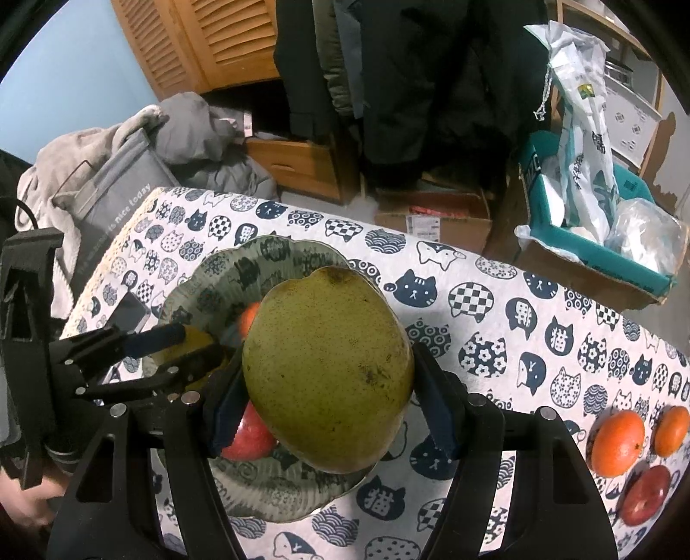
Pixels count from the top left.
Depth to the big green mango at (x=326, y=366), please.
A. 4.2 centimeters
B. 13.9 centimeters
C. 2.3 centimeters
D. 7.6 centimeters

D

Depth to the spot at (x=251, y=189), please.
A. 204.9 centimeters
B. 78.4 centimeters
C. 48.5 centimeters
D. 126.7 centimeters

B

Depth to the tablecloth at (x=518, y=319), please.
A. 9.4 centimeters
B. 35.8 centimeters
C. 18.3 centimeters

C

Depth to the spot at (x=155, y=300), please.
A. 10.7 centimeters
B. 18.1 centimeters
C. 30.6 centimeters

C

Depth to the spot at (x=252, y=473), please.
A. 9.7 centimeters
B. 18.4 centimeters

B

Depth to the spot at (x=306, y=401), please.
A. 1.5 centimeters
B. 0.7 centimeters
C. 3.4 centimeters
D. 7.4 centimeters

D

